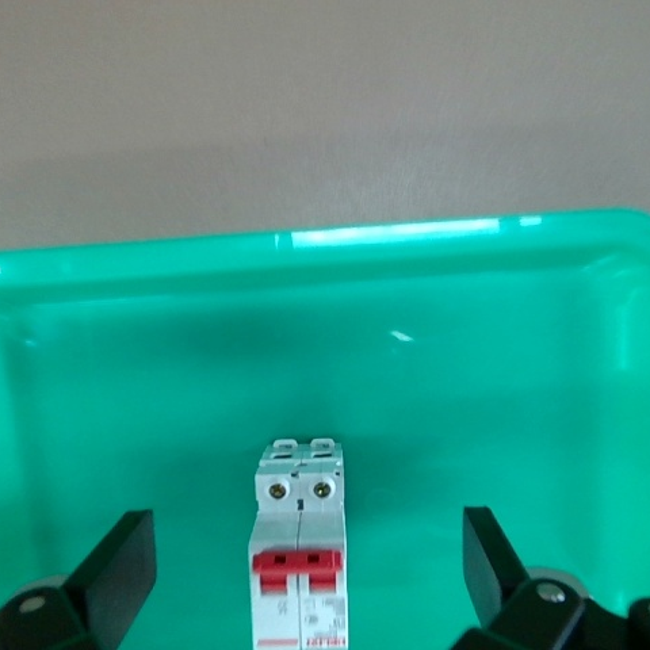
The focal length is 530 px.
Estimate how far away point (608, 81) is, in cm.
23.1
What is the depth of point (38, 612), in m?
0.100
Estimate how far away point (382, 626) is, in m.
0.261
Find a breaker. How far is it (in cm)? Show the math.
Location: (302, 540)
Edge pixels: (249, 544), (345, 544)
Size in the image = 345 - 249 = 96 px
Physical size ≈ 3.5 cm
Distance = focal length * physical size / size in the image = 530 * 3.5 / 96 = 19.3 cm
